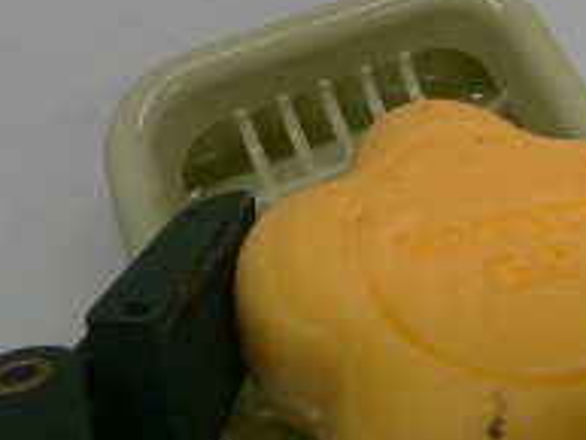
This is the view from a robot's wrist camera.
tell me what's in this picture a dark gripper finger is up against a yellow-orange, lobed bar of soap on a pale green slotted soap dish, with a plain greyish surface behind.
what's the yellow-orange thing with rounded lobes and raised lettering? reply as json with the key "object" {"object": "bar of soap"}
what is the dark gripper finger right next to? it's right next to the left side of the yellow-orange soap.
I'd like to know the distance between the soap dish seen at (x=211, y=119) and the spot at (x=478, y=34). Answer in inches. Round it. about 2 inches
